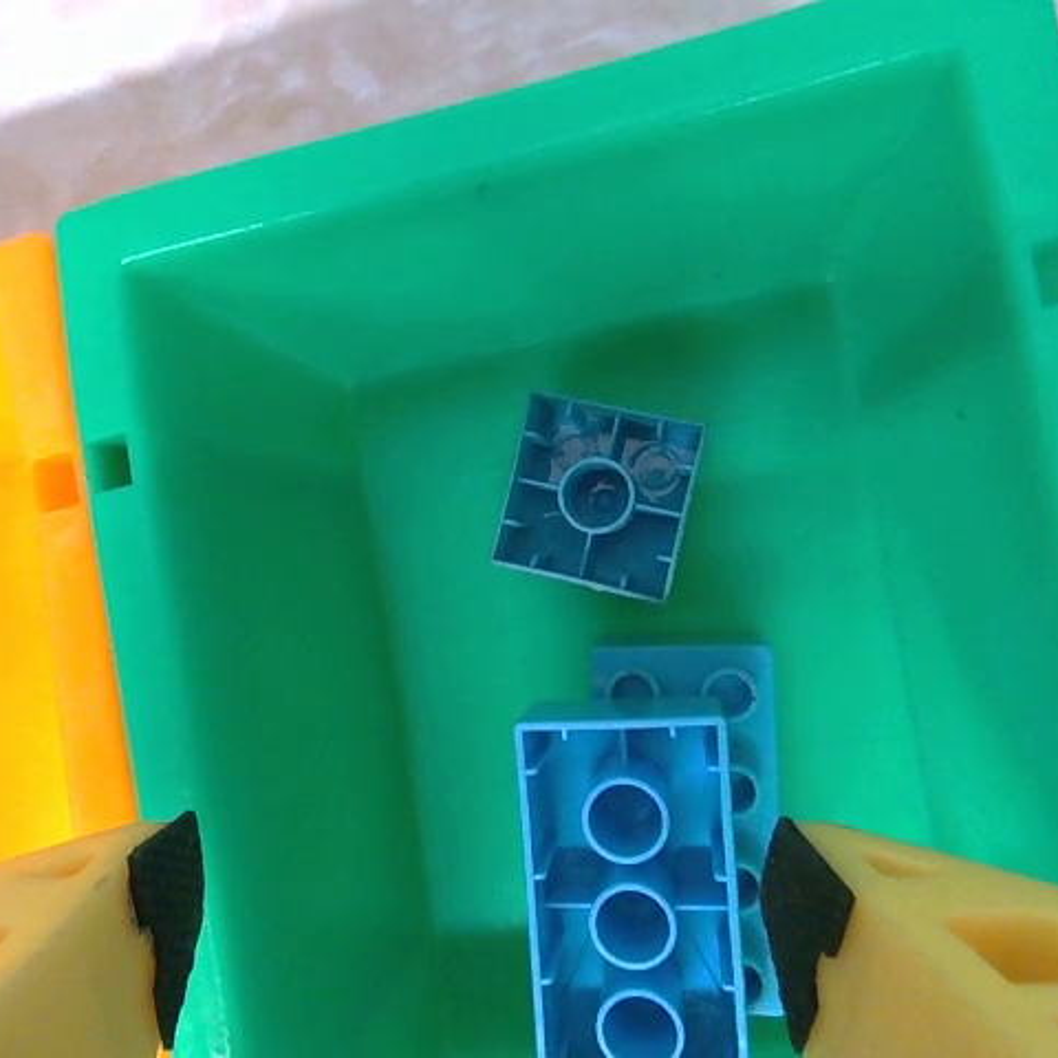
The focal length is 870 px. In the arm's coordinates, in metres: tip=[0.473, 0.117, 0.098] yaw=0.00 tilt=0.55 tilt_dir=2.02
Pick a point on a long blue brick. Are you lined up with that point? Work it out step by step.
Long blue brick: pixel (627, 880)
Going straight down, the gripper lands at: (546, 780)
Offset right in the image ≈ 0.012 m
Offset up in the image ≈ -0.014 m
Image right, in the arm's axes = (cos(yaw), sin(yaw)) = (cos(0.00), sin(0.00)) = (1.000, 0.000)
Image up, in the arm's axes = (-sin(yaw), cos(yaw)) = (0.000, 1.000)
Move = offset right * image right + offset up * image up = 0.012 * (1.000, 0.000) + (-0.014) * (0.000, 1.000) = (0.012, -0.014) m
Goal = tip + move = (0.473, 0.117) + (0.012, -0.014) = (0.485, 0.103) m
Distance to move = sqrt(0.012^2 + (-0.014)^2) = 0.018 m
Lined up (within 0.02 m)? 0.018 < 0.02, so yes
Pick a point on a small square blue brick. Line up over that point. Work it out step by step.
Small square blue brick: pixel (596, 499)
Going straight down, the gripper lands at: (546, 780)
Offset right in the image ≈ 0.006 m
Offset up in the image ≈ 0.045 m
Image right, in the arm's axes = (cos(yaw), sin(yaw)) = (cos(0.00), sin(0.00)) = (1.000, 0.000)
Image up, in the arm's axes = (-sin(yaw), cos(yaw)) = (0.000, 1.000)
Move = offset right * image right + offset up * image up = 0.006 * (1.000, 0.000) + 0.045 * (0.000, 1.000) = (0.006, 0.045) m
Goal = tip + move = (0.473, 0.117) + (0.006, 0.045) = (0.479, 0.162) m
Distance to move = sqrt(0.006^2 + 0.045^2) = 0.045 m
Lined up before moving (within 0.02 m)? 0.045 >= 0.02, so no
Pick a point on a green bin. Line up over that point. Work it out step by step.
Green bin: pixel (256, 552)
Going straight down, the gripper lands at: (546, 780)
Offset right in the image ≈ -0.043 m
Offset up in the image ≈ 0.035 m
Image right, in the arm's axes = (cos(yaw), sin(yaw)) = (cos(0.00), sin(0.00)) = (1.000, 0.000)
Image up, in the arm's axes = (-sin(yaw), cos(yaw)) = (0.000, 1.000)
Move = offset right * image right + offset up * image up = -0.043 * (1.000, 0.000) + 0.035 * (0.000, 1.000) = (-0.043, 0.035) m
Goal = tip + move = (0.473, 0.117) + (-0.043, 0.035) = (0.430, 0.152) m
Distance to move = sqrt((-0.043)^2 + 0.035^2) = 0.055 m
Lined up before moving (within 0.02 m)? 0.055 >= 0.02, so no
